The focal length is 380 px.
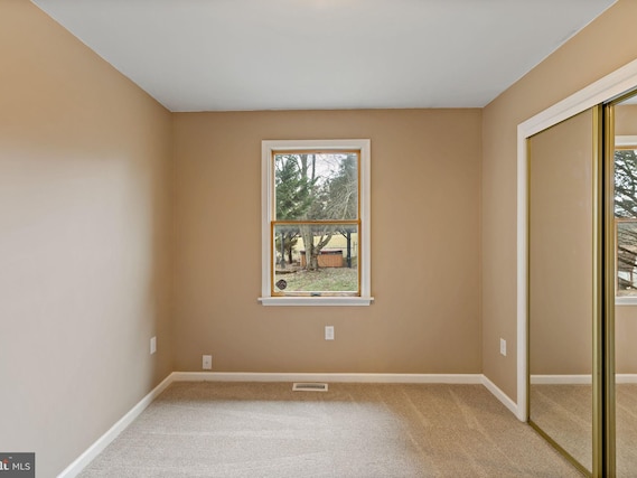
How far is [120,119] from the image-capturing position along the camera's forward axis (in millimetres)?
2634

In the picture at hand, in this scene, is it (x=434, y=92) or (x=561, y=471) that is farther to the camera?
(x=434, y=92)

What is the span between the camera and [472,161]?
11.4ft

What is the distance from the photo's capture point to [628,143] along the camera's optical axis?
73.1 inches

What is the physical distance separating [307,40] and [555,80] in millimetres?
1581

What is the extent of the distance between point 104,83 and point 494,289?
3.34m

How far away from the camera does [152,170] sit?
3.12 metres

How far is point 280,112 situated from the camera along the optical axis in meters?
3.50

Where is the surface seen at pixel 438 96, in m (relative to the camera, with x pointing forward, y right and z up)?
(3.18, 1.00, 1.19)

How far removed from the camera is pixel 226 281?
3532mm

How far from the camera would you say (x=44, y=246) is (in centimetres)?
191

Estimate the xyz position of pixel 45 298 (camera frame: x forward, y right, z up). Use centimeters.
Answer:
(192, -140, -30)

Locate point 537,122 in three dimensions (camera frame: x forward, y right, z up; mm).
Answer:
(2541, 1469, 780)

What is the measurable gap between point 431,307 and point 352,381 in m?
1.00

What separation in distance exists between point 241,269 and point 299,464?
177 cm

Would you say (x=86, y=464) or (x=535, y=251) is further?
(x=535, y=251)

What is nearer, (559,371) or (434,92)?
(559,371)

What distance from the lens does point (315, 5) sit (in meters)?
1.91

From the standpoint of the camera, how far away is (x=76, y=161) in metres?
2.17

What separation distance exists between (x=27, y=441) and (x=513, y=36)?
337 cm

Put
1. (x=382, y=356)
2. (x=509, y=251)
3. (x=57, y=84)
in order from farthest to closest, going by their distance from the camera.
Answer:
(x=382, y=356)
(x=509, y=251)
(x=57, y=84)

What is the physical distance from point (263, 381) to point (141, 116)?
8.21 feet

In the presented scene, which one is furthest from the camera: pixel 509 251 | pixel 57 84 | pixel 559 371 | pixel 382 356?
pixel 382 356
